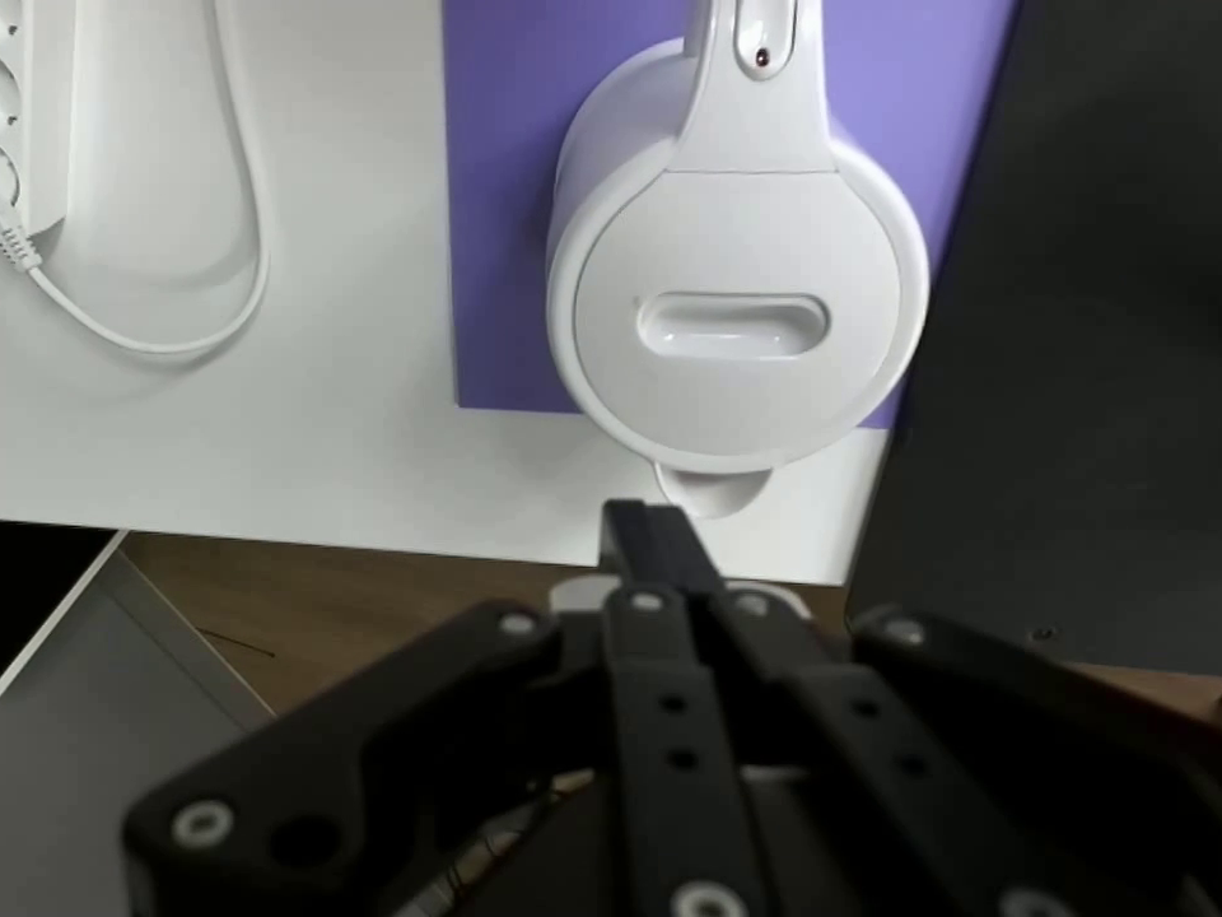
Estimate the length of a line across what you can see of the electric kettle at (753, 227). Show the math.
True size ~ 10.9 cm
Endpoints: (547, 318), (882, 171)
Size in pixels = sqrt((882 - 547)**2 + (318 - 171)**2) = 366 px
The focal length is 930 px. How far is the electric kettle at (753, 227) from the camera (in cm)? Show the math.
Distance = focal length * true size / size in pixels = 930 * 10.9 / 366 = 27.7 cm
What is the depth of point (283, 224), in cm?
49.7
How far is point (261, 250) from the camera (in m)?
0.501
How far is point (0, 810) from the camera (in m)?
1.218
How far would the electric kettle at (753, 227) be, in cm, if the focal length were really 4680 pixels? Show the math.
Distance = focal length * true size / size in pixels = 4680 * 10.9 / 366 = 139.4 cm
